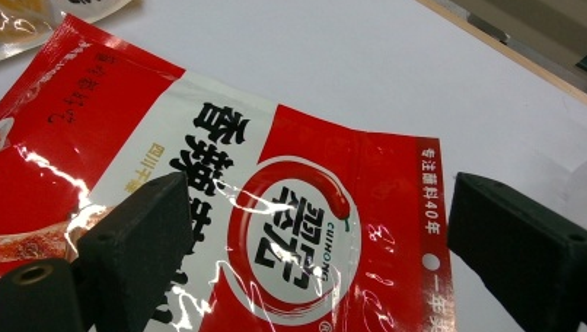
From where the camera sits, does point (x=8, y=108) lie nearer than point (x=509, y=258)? no
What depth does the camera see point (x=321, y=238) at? about 15.0 centimeters
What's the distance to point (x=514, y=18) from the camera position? about 112.9 centimeters
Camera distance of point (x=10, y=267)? about 10.3 centimeters
